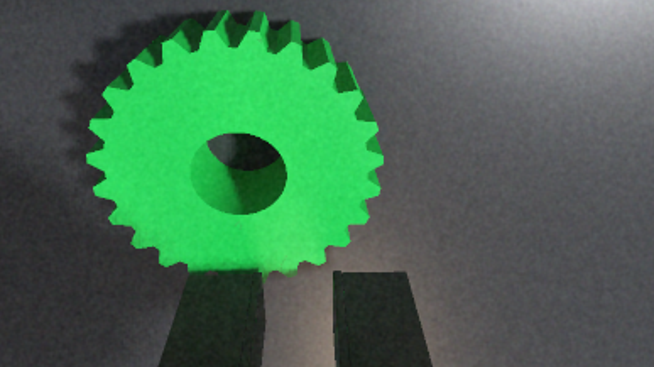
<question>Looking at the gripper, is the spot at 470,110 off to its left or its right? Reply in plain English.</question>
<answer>Relative to my fingers, the spot at 470,110 is on my right.</answer>
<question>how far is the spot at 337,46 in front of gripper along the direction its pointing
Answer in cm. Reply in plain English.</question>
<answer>To be level with the spot at 337,46, the gripper must still advance 1.8 cm.</answer>
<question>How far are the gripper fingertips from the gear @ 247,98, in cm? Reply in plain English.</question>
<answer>Measured at the fingertips, my distance to the gear @ 247,98 is 4.4 cm.</answer>
